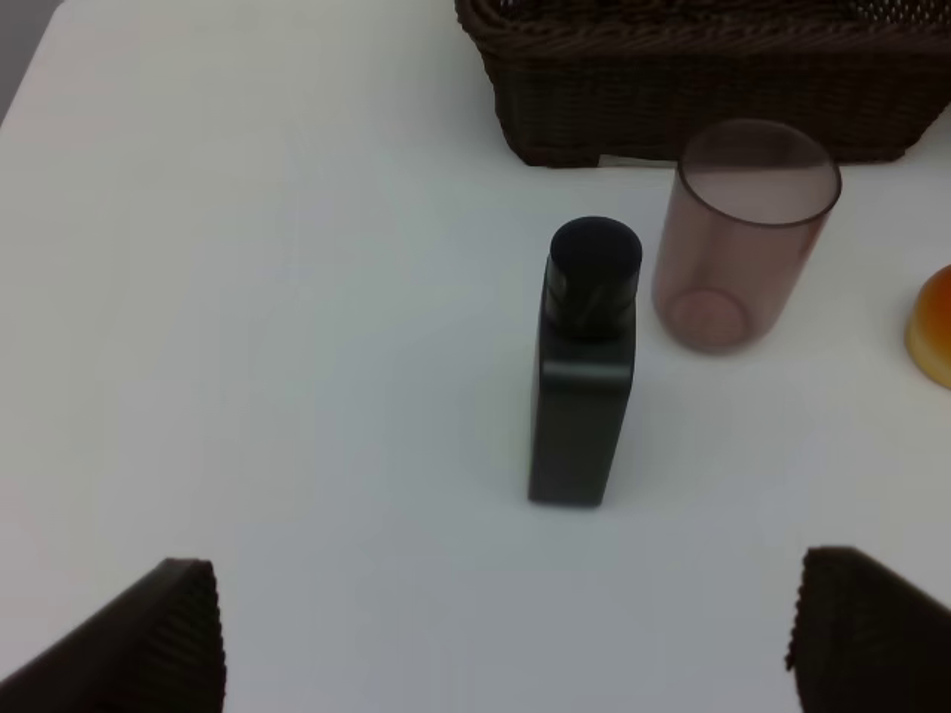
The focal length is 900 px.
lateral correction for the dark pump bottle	right by 3.3 centimeters
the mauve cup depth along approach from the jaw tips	25.3 centimeters
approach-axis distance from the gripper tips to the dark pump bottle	18.4 centimeters
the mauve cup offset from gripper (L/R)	right by 10.2 centimeters
